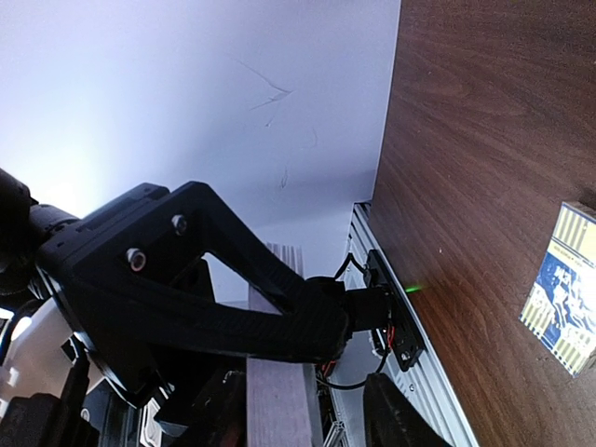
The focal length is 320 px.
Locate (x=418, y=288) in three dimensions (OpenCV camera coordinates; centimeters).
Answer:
(14.6, 8.4, 37.5)

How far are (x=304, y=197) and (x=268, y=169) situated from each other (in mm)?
88

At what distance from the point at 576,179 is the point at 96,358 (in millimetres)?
276

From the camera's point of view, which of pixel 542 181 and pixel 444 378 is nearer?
pixel 542 181

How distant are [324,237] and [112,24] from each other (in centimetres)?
55.1

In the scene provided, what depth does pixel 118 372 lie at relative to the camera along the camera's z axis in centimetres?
9.7

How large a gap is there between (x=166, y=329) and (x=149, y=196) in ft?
0.193

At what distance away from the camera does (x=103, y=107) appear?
16.54 inches

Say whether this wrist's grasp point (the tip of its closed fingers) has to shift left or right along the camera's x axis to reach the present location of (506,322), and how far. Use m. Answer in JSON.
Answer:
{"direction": "right", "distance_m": 0.170}

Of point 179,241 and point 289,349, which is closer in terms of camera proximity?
point 289,349

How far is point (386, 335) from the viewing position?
1.509 feet

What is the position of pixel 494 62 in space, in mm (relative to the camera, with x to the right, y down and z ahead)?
(164, -135, 211)

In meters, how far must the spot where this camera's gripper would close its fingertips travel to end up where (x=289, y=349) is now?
0.027

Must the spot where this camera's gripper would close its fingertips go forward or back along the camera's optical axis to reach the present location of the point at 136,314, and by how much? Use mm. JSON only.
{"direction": "back", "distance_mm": 17}

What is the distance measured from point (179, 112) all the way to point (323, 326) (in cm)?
46.6

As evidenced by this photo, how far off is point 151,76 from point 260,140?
0.206m

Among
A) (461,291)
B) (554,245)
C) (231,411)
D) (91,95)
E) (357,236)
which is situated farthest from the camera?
(357,236)

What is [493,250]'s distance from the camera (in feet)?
0.786

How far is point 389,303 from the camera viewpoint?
42.6 cm

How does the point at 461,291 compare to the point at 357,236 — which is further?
the point at 357,236

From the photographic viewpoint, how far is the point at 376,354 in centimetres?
49.3

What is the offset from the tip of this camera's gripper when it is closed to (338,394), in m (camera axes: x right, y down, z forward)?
(0.092, 0.397, 0.647)

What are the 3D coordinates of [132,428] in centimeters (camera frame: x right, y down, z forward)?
(-234.3, 286.0, 326.7)

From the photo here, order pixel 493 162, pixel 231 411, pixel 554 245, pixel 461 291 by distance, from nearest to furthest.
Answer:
pixel 231 411
pixel 554 245
pixel 493 162
pixel 461 291

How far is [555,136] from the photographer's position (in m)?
0.164

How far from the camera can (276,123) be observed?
0.489 meters

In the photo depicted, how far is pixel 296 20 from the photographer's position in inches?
15.56
